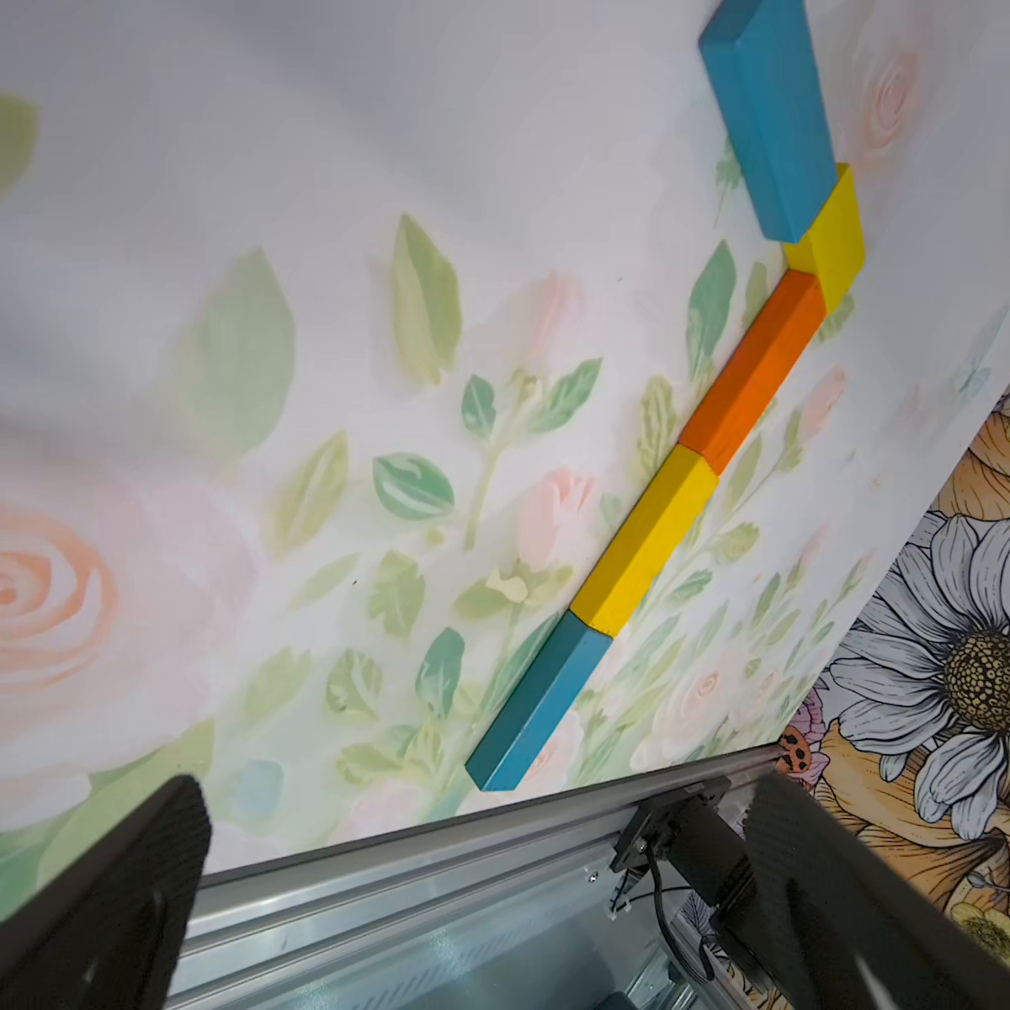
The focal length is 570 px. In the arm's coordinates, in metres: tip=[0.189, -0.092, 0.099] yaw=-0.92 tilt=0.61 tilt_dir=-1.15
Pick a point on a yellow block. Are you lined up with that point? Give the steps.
Yellow block: at (684, 481)
Going straight down, the gripper lands at: (301, 516)
Error right in the picture ≈ 0.162 m
Error up in the picture ≈ -0.044 m, ignoring height (the point only appears above the landing spot because of the viewpoint)
Picture right, in the arm's axes = (cos(yaw), sin(yaw)) = (cos(-0.92), sin(-0.92)) = (0.606, -0.796)
Picture up, in the arm's axes = (-sin(yaw), cos(yaw)) = (0.796, 0.606)
Move = error right · picture right + error up · picture up = 0.162 · (0.606, -0.796) + (-0.044) · (0.796, 0.606) = (0.063, -0.156) m
Target = tip + move = (0.189, -0.092) + (0.063, -0.156) = (0.252, -0.248) m
Length of the move = √(0.063² + (-0.156)²) = 0.168 m
Lined up (within 0.02 m)? 0.168 ≥ 0.02, so no
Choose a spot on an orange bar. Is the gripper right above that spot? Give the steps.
Orange bar: at (791, 317)
Going straight down, the gripper lands at: (301, 516)
Error right in the picture ≈ 0.220 m
Error up in the picture ≈ 0.013 m
Picture right, in the arm's axes = (cos(yaw), sin(yaw)) = (cos(-0.92), sin(-0.92)) = (0.606, -0.796)
Picture up, in the arm's axes = (-sin(yaw), cos(yaw)) = (0.796, 0.606)
Move = error right · picture right + error up · picture up = 0.220 · (0.606, -0.796) + 0.013 · (0.796, 0.606) = (0.144, -0.167) m
Target = tip + move = (0.189, -0.092) + (0.144, -0.167) = (0.333, -0.259) m
Length of the move = √(0.144² + (-0.167)²) = 0.221 m
Lined up (within 0.02 m)? 0.221 ≥ 0.02, so no
